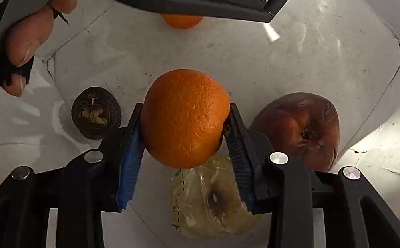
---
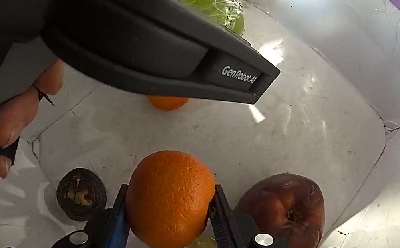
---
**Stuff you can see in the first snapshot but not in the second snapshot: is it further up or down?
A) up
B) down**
B

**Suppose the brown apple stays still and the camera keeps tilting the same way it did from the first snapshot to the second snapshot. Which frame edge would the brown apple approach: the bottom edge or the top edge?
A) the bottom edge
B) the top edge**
A

